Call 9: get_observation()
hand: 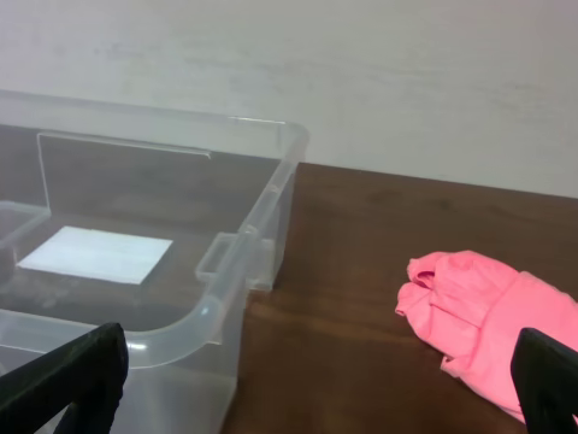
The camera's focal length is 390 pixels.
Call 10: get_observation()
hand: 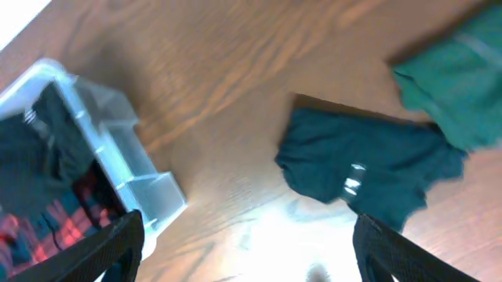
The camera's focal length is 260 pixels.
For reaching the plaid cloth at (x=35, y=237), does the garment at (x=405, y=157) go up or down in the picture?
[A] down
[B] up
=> [A] down
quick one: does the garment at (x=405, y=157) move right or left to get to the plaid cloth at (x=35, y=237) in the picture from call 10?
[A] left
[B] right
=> [A] left
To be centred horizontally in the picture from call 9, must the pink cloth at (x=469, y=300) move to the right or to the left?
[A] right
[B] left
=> [B] left
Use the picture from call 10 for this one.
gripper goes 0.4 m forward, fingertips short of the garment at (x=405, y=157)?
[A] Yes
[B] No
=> [B] No
